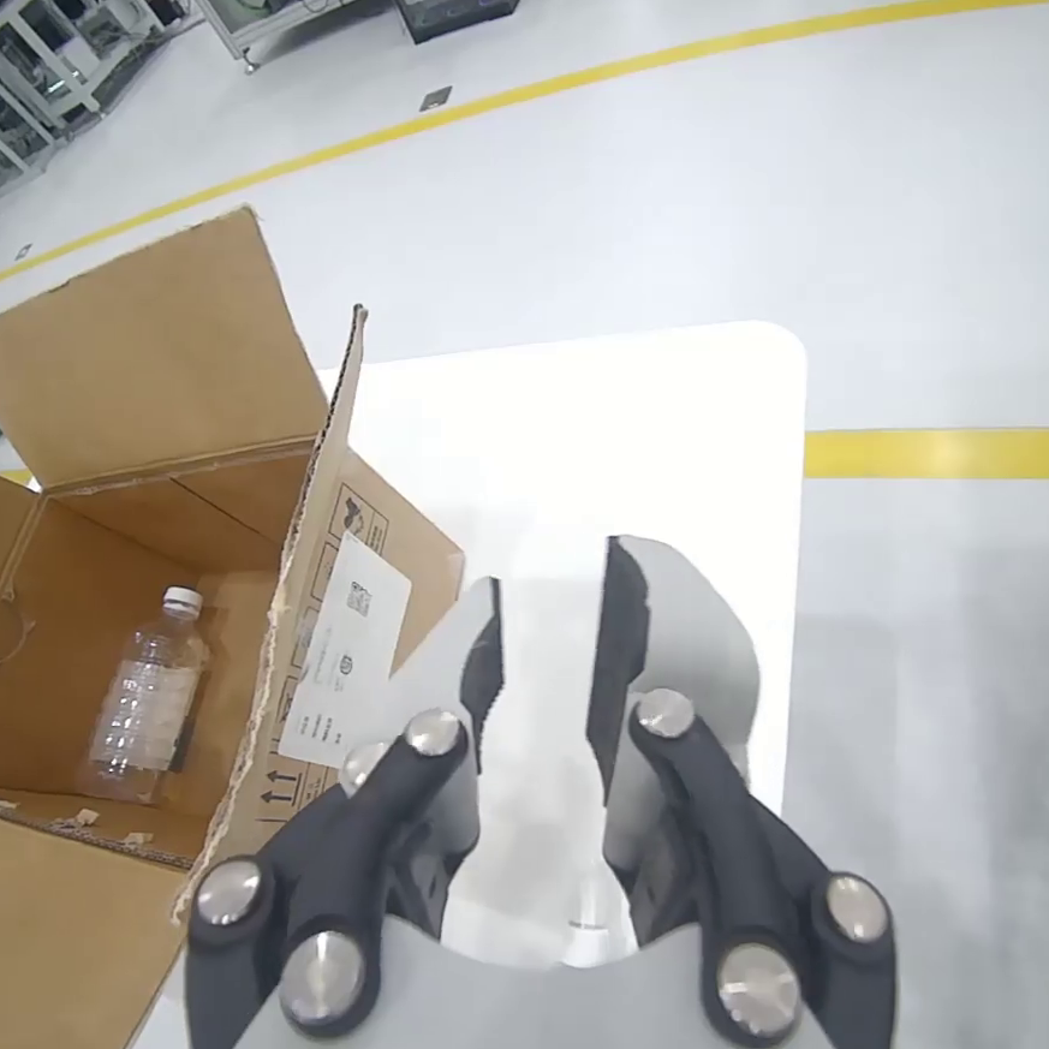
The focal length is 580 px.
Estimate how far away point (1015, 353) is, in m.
0.984
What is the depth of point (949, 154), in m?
1.211
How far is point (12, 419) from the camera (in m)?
0.401
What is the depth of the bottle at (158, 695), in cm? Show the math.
Physical size ≈ 6.9 cm
Opposite edges: (113, 680), (191, 706)
Apparent size = sqrt((191 - 113)^2 + (706 - 680)^2) = 82 px
Depth = focal length * physical size / apparent size = 580 * 6.9 / 82 = 48.8 cm
